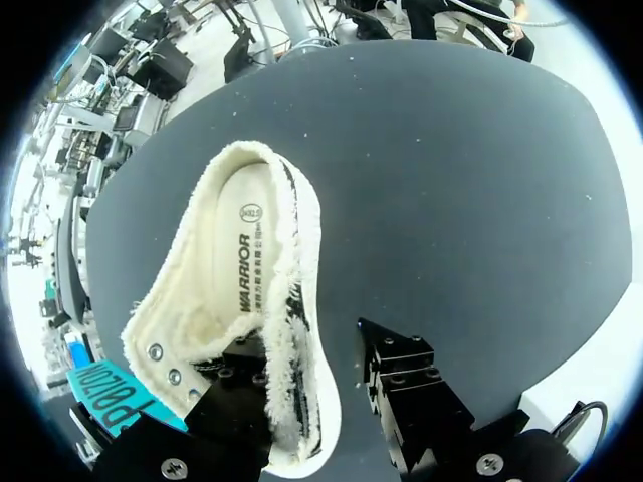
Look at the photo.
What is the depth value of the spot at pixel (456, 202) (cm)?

I'd estimate 12.7 cm.

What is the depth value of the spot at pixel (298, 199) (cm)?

I'd estimate 9.7 cm.

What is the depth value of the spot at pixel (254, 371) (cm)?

I'd estimate 7.0 cm.

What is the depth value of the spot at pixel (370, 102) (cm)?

I'd estimate 14.0 cm.

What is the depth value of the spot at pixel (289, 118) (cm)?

I'd estimate 15.2 cm.

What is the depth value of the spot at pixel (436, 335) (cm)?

I'd estimate 12.8 cm.

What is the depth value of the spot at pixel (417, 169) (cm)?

The camera is 13.3 cm from the spot at pixel (417, 169).

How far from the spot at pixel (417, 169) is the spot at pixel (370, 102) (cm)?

6.8 cm or so.

